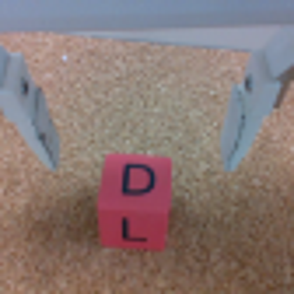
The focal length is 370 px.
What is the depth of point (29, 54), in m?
0.310
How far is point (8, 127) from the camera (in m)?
0.250
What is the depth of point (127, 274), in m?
0.182
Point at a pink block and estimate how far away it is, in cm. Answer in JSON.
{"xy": [134, 197], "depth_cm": 16.9}
